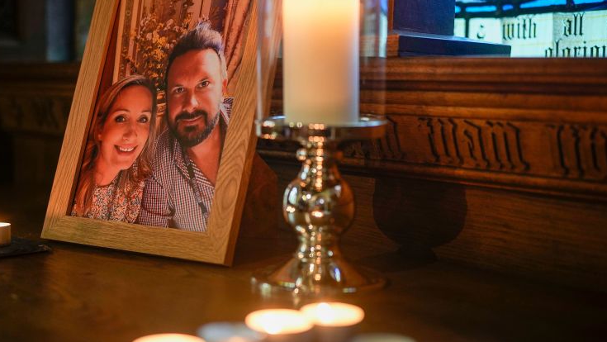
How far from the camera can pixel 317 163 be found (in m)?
1.06

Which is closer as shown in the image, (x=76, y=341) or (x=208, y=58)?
(x=76, y=341)

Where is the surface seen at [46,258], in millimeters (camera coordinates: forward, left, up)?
(1208, 370, -127)

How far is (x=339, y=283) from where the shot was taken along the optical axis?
1.05m

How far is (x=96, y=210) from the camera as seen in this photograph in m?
1.30

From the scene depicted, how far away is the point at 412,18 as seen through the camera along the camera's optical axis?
4.54 feet

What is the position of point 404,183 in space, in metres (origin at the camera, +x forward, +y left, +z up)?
(1.32, -0.16, -0.02)

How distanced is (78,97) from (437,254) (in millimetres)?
623

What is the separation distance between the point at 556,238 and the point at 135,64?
68 centimetres

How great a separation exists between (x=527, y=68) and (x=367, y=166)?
348mm

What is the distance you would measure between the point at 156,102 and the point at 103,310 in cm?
44

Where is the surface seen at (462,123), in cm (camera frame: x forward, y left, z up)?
(118, -22, 7)

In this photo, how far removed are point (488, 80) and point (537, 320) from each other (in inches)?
12.8

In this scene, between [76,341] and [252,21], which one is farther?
[252,21]

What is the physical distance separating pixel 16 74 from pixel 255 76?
1244 mm

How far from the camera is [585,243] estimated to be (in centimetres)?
111

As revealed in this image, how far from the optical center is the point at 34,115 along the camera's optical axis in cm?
226

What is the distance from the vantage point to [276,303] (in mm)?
982

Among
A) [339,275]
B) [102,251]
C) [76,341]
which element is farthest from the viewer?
[102,251]

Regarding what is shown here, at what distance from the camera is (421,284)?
111 centimetres

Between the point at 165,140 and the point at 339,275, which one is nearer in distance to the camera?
the point at 339,275

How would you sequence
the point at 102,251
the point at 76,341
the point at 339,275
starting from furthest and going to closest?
1. the point at 102,251
2. the point at 339,275
3. the point at 76,341

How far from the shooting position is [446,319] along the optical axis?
3.10 feet
